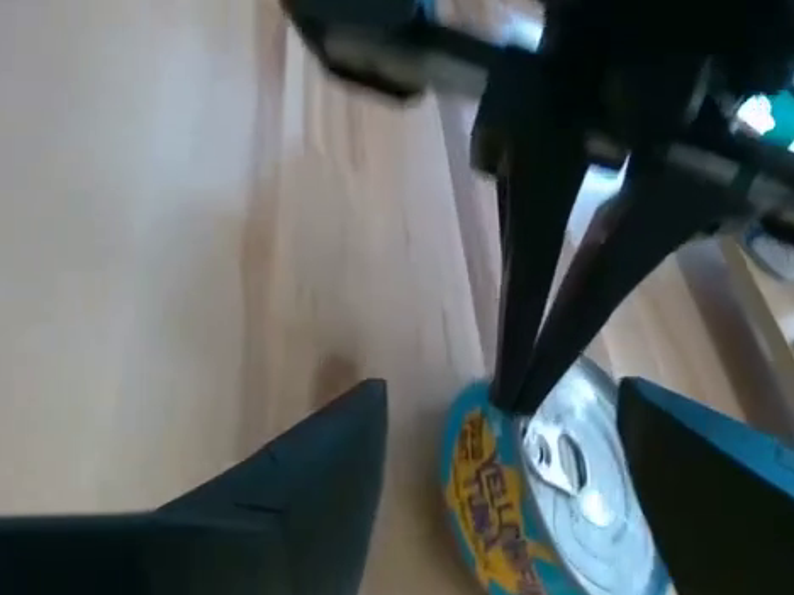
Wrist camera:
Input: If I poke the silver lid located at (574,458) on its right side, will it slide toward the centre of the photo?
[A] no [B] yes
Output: [B] yes
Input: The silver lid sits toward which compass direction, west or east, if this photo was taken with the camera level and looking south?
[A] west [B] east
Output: [A] west
